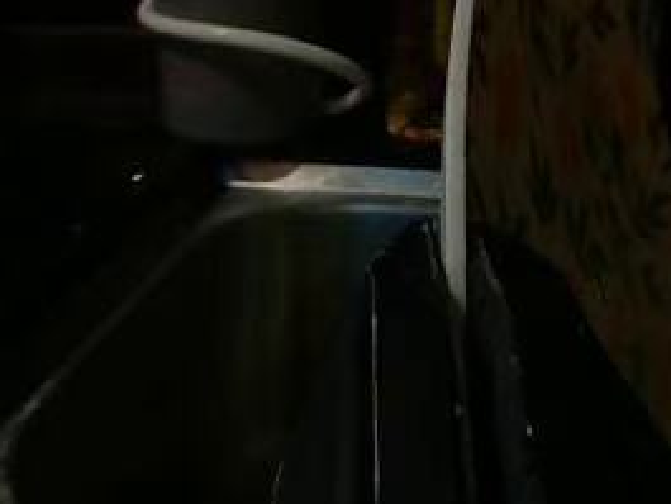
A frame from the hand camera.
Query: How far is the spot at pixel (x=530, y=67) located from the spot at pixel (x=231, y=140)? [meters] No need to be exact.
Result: 0.50 m.
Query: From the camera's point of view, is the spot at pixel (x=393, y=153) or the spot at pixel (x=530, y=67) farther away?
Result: The spot at pixel (x=393, y=153).
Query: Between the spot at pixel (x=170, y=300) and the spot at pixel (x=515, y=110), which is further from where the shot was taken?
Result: The spot at pixel (x=170, y=300).
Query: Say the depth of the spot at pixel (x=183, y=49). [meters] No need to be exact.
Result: 0.63 m.
